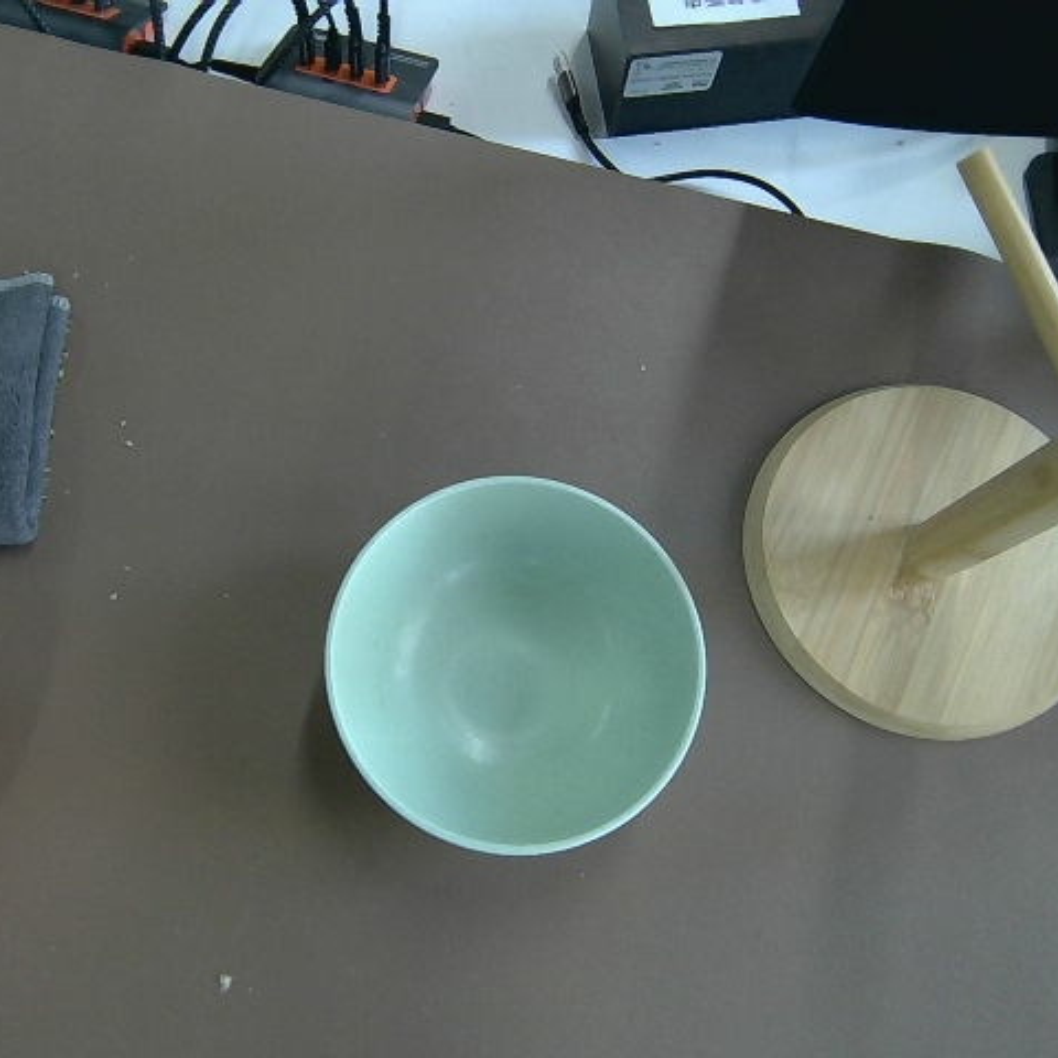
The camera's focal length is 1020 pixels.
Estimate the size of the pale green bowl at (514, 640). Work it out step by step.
Actual size ≈ 13.3 cm
Edge pixels: (327, 666), (704, 666)
Size in the image = 704 - 327 = 377 px
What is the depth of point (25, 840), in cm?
39.7
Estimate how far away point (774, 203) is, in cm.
58.9
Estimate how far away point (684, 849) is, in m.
0.40
